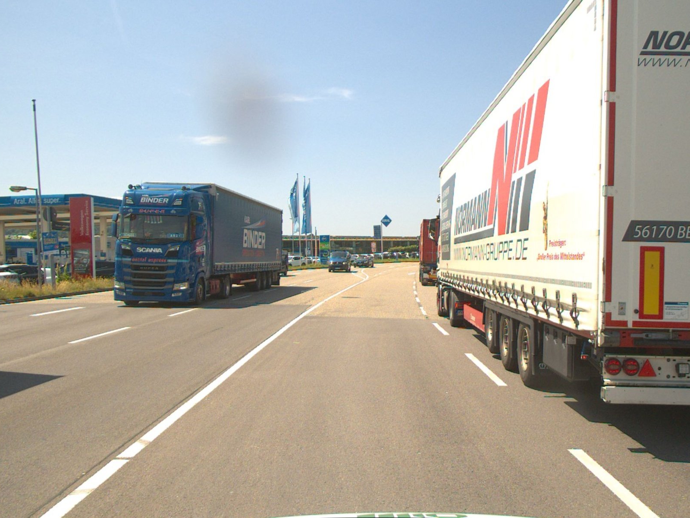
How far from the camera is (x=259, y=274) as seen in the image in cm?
3288

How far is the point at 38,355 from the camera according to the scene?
1148 cm

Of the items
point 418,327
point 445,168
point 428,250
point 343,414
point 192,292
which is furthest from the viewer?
point 428,250

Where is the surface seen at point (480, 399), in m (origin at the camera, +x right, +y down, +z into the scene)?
(1.52, 1.50, 7.76)

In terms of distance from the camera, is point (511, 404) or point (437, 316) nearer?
point (511, 404)

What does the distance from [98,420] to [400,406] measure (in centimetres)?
301

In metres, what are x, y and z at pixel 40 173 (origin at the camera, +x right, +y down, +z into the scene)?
(-12.91, -3.46, 30.13)

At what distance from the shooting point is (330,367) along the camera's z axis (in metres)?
10.1

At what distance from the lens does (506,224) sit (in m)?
9.34

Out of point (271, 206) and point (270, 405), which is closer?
point (270, 405)

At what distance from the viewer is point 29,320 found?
706 inches

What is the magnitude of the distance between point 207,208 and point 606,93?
65.7 ft

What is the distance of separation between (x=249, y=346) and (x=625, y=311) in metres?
8.65

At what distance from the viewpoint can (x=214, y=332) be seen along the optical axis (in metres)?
15.0

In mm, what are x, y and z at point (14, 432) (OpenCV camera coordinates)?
(-2932, 1465, 6333)

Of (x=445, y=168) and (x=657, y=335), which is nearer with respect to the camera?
(x=657, y=335)

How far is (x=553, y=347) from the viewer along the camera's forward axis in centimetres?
751

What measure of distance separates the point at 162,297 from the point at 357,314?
21.3 feet

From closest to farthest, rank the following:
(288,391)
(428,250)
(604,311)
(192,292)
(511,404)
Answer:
(604,311) → (511,404) → (288,391) → (192,292) → (428,250)

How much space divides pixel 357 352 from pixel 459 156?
17.2 feet

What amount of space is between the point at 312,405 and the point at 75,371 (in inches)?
160

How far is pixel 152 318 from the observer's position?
18.2 metres

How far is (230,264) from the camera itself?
89.2 feet
